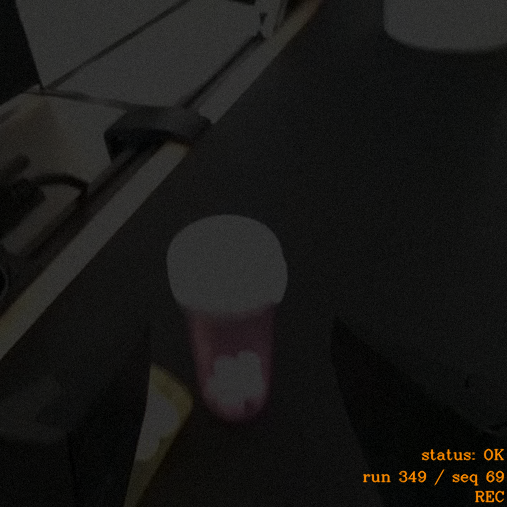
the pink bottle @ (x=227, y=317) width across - 0.9 inches
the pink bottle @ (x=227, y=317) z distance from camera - 4.0 inches
